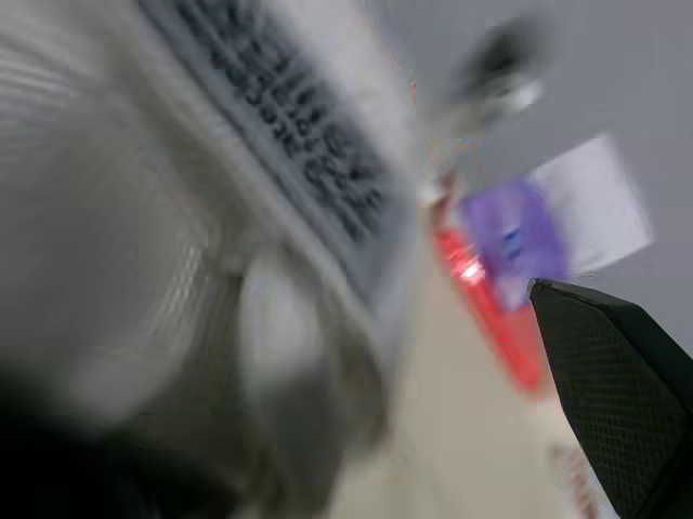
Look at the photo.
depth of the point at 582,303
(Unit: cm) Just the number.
8.0
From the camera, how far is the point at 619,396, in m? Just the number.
0.068
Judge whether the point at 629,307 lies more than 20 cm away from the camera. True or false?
False
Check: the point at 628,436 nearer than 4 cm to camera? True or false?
False
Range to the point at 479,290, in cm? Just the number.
43.1
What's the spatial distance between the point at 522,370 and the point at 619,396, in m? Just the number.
0.435
